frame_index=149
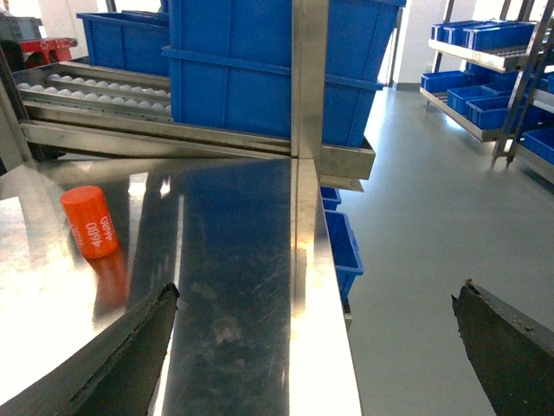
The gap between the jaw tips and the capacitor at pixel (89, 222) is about 0.40 metres.
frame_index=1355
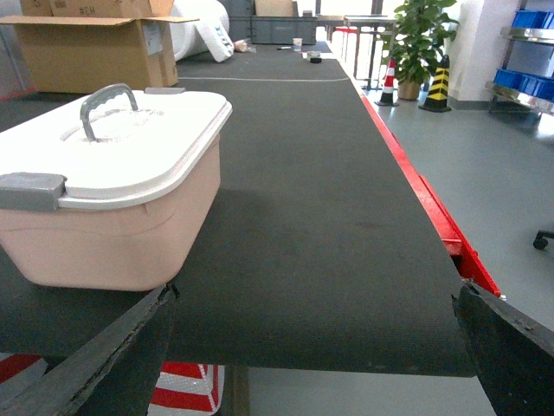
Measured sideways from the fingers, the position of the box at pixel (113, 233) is 0.18 metres left.
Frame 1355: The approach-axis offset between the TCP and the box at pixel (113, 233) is 0.20 metres.
